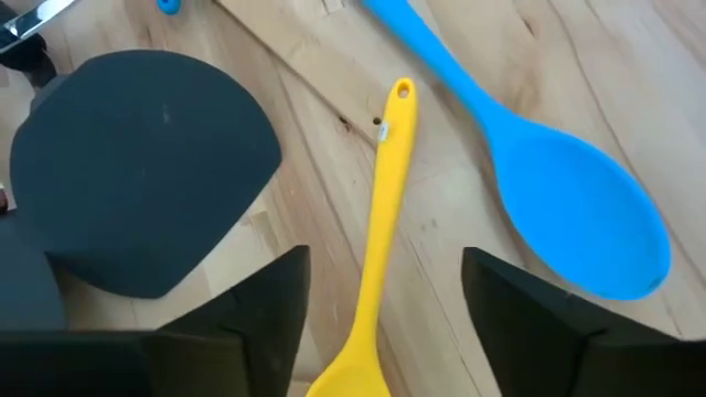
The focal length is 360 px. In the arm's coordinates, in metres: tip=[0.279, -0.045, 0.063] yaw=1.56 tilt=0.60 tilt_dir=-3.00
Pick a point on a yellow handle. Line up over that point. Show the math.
Yellow handle: pixel (381, 210)
Going straight down, the gripper lands at: (389, 269)
Gap right in the image: about -0.003 m
Gap up in the image: about 0.028 m
Image right, in the arm's axes = (cos(yaw), sin(yaw)) = (cos(1.56), sin(1.56)) = (0.011, 1.000)
Image up, in the arm's axes = (-sin(yaw), cos(yaw)) = (-1.000, 0.011)
Move = gap right * image right + gap up * image up = -0.003 * (0.011, 1.000) + 0.028 * (-1.000, 0.011) = (-0.028, -0.003) m
Target = tip + move = (0.279, -0.045) + (-0.028, -0.003) = (0.251, -0.048) m
Length of the move = sqrt((-0.028)^2 + (-0.003)^2) = 0.028 m
Already lined up (within 0.02 m)? 0.028 >= 0.02, so no
